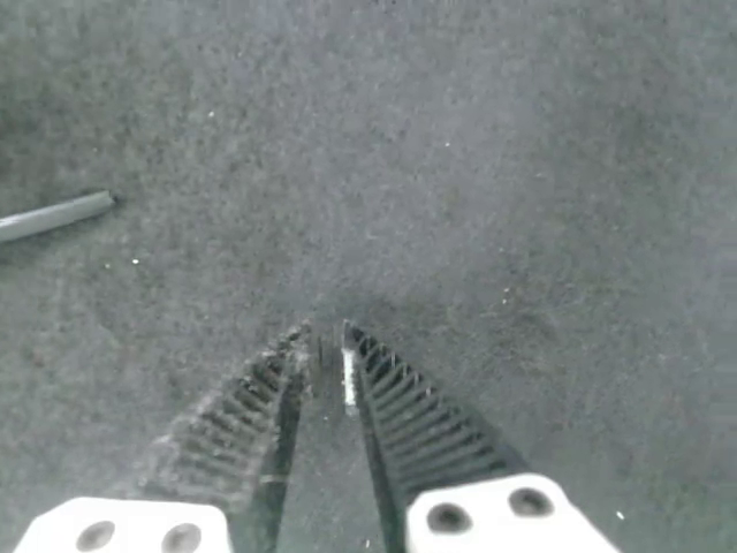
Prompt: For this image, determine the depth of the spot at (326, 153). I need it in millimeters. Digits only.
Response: 133

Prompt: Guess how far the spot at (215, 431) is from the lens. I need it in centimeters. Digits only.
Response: 9.1

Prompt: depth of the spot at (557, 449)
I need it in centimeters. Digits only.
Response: 15.3

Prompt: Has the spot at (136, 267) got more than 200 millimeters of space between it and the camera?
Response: no

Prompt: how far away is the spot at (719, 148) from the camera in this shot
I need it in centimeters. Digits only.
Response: 15.0

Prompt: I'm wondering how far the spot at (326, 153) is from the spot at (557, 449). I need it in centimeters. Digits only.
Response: 10.7

